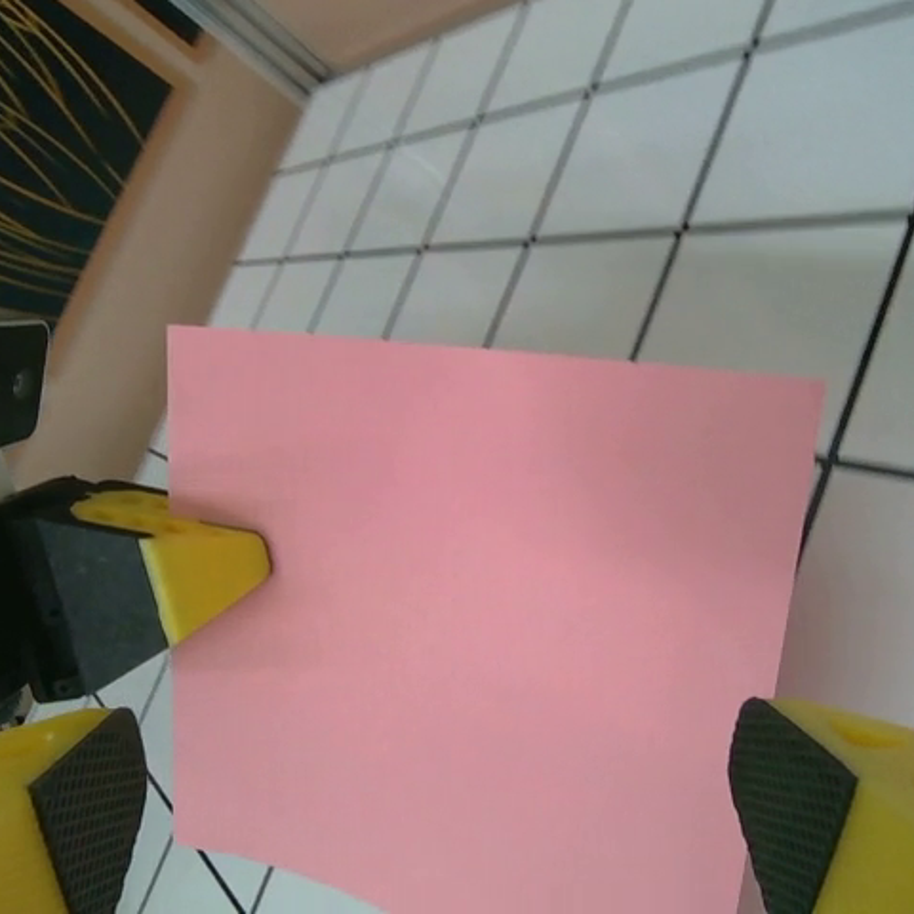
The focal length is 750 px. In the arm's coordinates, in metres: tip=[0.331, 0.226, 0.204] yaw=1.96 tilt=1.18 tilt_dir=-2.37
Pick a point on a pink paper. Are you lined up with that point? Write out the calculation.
Pink paper: pixel (478, 690)
Going straight down, the gripper lands at: (902, 849)
Offset right in the picture ≈ -0.077 m
Offset up in the picture ≈ 0.042 m
Picture right, in the arm's axes = (cos(yaw), sin(yaw)) = (cos(1.96), sin(1.96)) = (-0.379, 0.925)
Picture up, in the arm's axes = (-sin(yaw), cos(yaw)) = (-0.925, -0.379)
Move = offset right × picture right + offset up × picture up = -0.077 × (-0.379, 0.925) + 0.042 × (-0.925, -0.379) = (-0.010, -0.087) m
Goal = tip + move = (0.331, 0.226) + (-0.010, -0.087) = (0.321, 0.139) m
Length of the move = √((-0.010)² + (-0.087)²) = 0.088 m
Lined up (within 0.02 m)? 0.088 ≥ 0.02, so no
